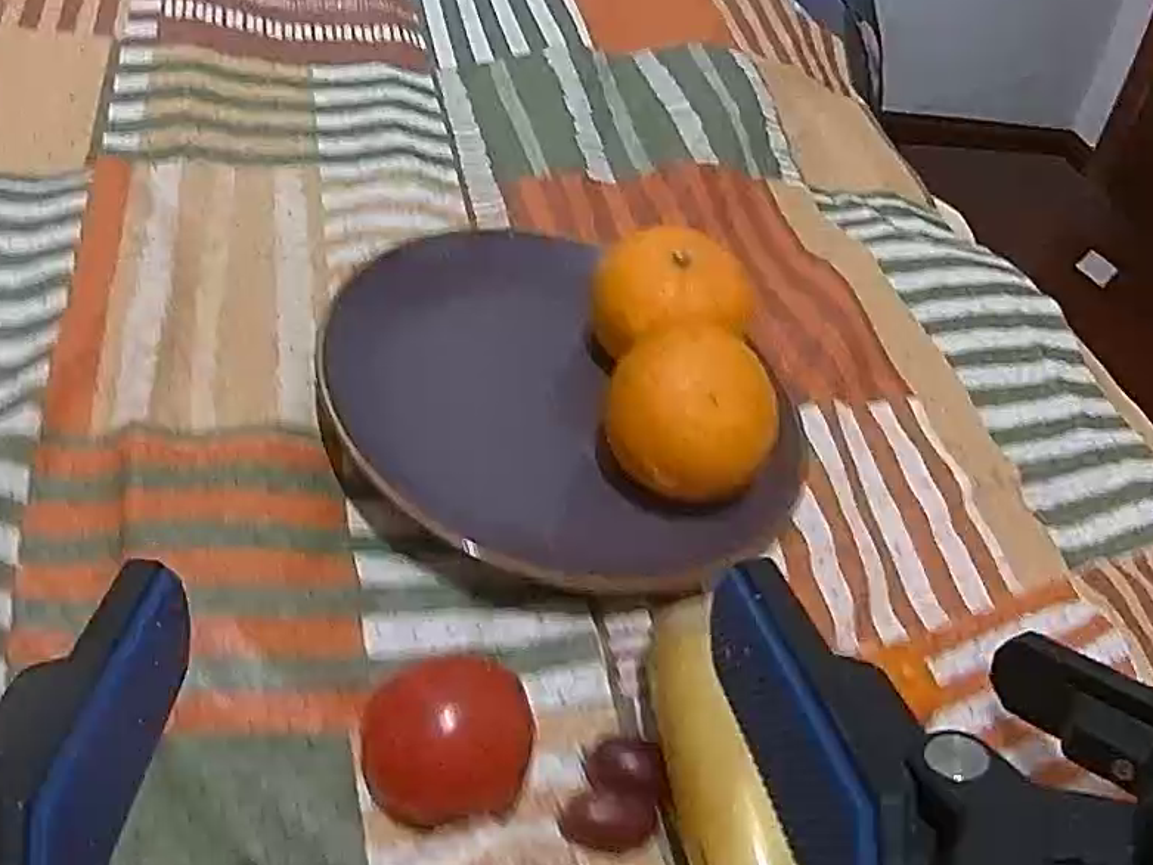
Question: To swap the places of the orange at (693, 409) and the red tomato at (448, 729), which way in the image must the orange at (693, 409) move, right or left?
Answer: left

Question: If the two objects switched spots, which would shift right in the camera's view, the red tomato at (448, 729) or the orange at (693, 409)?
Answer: the red tomato

